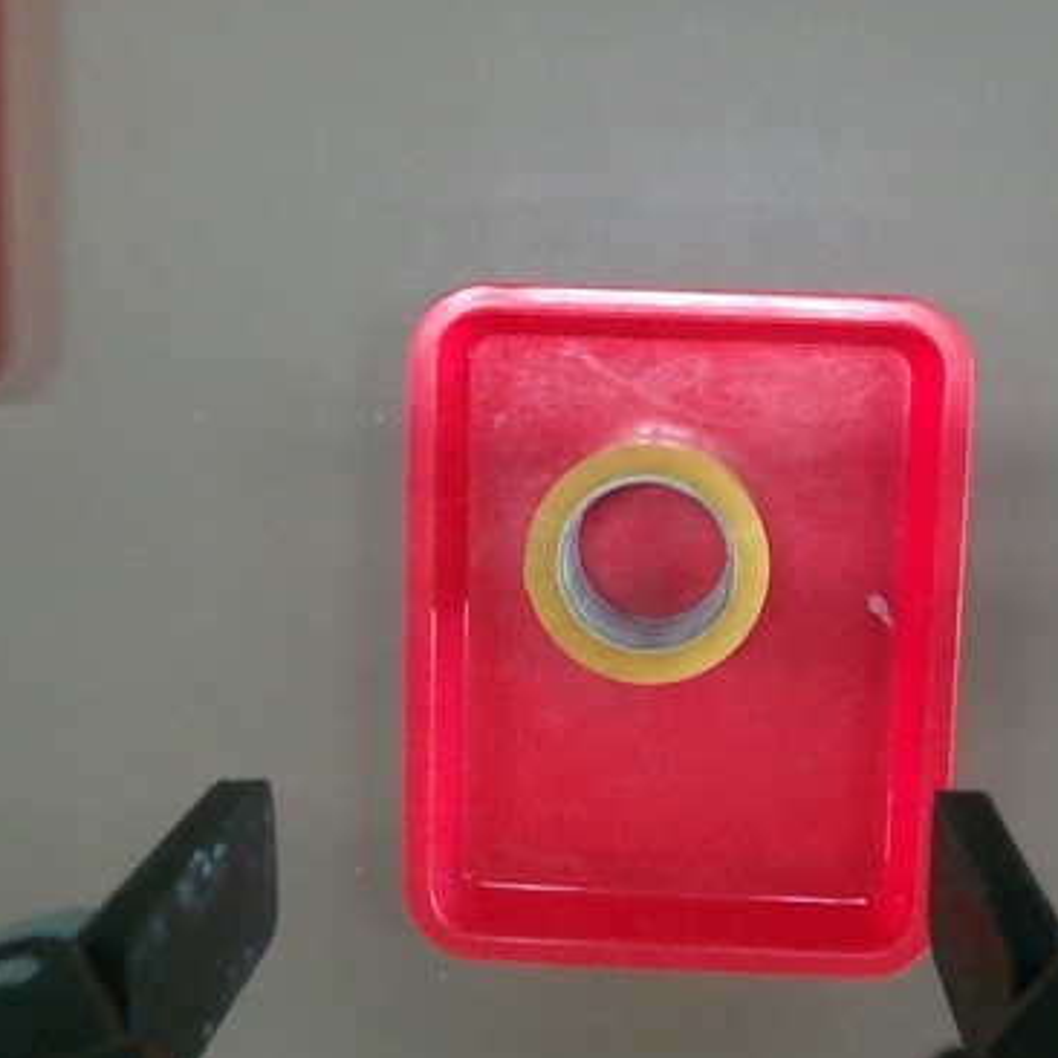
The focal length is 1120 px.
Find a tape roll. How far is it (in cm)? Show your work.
Pixel: (631, 648)
Edge pixels: (527, 563), (767, 563)
Apparent size = 767 - 527 = 240 px
True size ≈ 11.0 cm
Distance = focal length × true size / apparent size = 1120 × 11.0 / 240 = 51.3 cm
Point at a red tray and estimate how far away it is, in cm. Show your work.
Pixel: (727, 816)
Edge pixels: (668, 965), (695, 292)
Apparent size = √((695 - 668)² + (965 - 292)²) = 674 px
True size ≈ 33.0 cm
Distance = focal length × true size / apparent size = 1120 × 33.0 / 674 = 54.8 cm
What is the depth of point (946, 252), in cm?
54.7
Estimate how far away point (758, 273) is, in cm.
55.0
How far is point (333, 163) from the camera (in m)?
0.553
